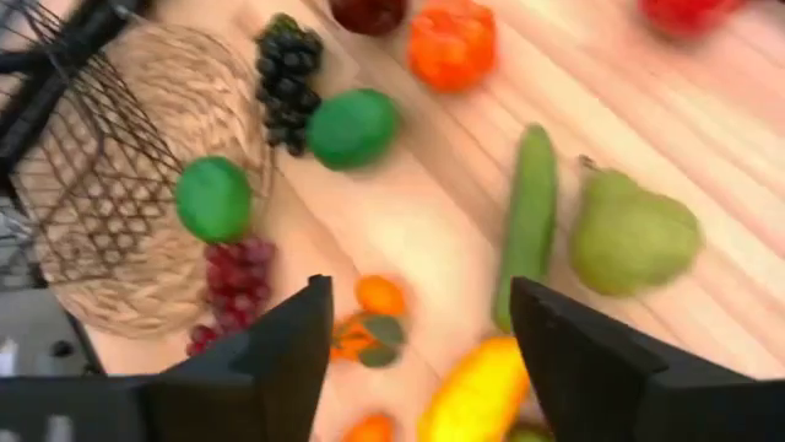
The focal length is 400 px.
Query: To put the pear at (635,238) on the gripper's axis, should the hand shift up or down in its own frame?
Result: down
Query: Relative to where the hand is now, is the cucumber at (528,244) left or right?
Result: right
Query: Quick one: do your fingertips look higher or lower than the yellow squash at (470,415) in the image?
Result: higher
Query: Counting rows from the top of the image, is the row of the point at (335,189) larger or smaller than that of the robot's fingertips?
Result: smaller
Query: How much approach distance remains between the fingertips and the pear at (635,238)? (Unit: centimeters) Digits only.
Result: 13.5
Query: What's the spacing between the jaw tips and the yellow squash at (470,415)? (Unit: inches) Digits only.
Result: 8.8
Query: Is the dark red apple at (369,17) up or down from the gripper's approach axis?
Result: up
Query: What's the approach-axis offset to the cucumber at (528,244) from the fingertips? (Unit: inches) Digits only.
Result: 7.3
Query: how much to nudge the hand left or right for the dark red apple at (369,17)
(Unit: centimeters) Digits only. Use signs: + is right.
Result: -2.8
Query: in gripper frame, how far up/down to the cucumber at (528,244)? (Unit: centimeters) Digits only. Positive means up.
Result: -6.6
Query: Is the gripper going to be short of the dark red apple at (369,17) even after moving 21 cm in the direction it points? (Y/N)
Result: Y
